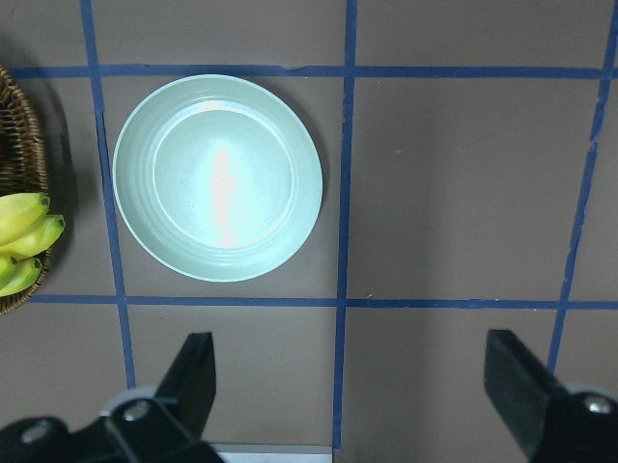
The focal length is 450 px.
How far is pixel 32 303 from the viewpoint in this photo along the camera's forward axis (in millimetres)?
494

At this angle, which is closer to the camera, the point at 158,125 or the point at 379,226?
the point at 158,125

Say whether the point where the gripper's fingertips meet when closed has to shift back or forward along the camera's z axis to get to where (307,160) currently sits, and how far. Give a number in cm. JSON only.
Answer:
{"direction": "forward", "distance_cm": 27.0}

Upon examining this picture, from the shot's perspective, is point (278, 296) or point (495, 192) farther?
point (278, 296)

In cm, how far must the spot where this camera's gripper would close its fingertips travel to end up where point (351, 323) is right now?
34.6

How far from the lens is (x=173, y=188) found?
0.447m

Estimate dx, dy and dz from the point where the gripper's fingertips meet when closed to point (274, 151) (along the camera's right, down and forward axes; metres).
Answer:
(-0.052, -0.114, 0.277)

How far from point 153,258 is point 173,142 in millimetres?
126

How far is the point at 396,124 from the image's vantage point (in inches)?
17.01

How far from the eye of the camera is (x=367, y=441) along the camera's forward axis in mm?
547

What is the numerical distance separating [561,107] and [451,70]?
11.2 cm

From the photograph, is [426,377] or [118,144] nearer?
[118,144]

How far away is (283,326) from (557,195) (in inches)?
12.44

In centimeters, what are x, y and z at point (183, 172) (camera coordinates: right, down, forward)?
(-13.0, -5.7, 44.2)

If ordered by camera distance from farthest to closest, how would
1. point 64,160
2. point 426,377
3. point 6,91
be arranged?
point 426,377 > point 64,160 > point 6,91

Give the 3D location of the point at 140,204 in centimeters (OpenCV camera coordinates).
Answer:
(-17.3, -2.6, 44.3)

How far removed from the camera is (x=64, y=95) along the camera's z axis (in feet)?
1.399

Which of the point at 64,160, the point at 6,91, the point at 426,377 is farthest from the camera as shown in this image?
the point at 426,377

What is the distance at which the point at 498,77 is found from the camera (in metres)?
0.418

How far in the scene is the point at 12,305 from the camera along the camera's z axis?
454 millimetres

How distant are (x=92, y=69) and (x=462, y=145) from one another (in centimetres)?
35.6

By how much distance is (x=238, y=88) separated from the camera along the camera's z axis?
1.334ft

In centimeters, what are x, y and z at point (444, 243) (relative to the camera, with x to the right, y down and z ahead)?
(13.2, 1.4, 46.9)

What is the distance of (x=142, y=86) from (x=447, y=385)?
1.495 feet

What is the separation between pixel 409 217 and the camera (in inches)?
18.14

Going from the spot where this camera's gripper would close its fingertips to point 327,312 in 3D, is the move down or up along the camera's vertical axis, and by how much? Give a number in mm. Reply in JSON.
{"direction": "down", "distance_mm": 51}

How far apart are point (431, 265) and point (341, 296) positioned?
0.331ft
